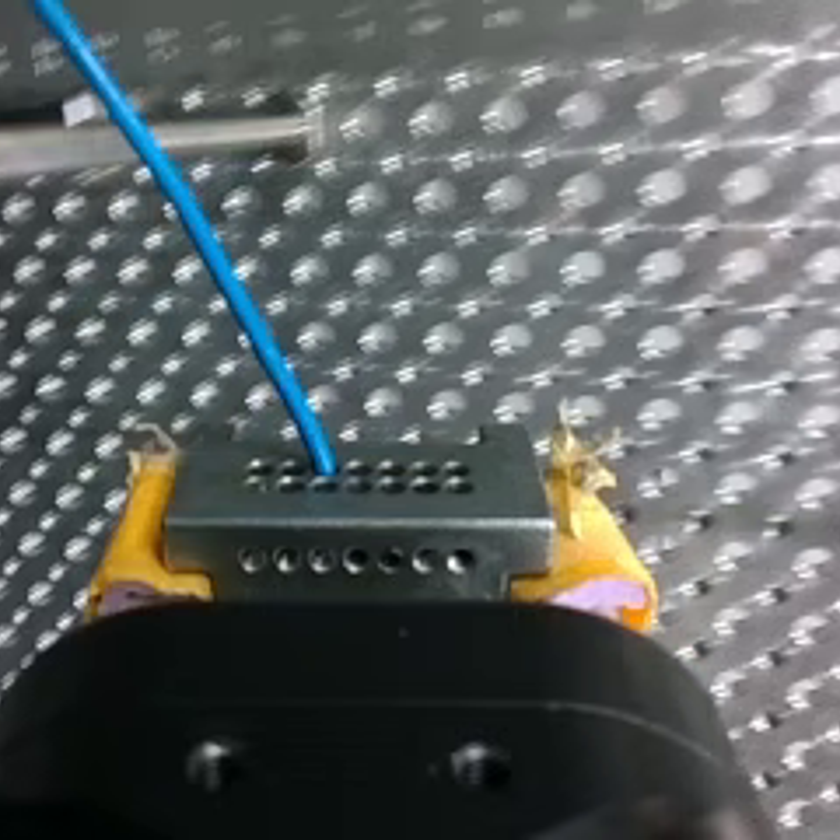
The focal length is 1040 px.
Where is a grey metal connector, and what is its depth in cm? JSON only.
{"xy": [351, 498], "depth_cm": 12.1}
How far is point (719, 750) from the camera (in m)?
0.079
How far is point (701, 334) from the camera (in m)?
0.276
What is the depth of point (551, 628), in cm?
8.5
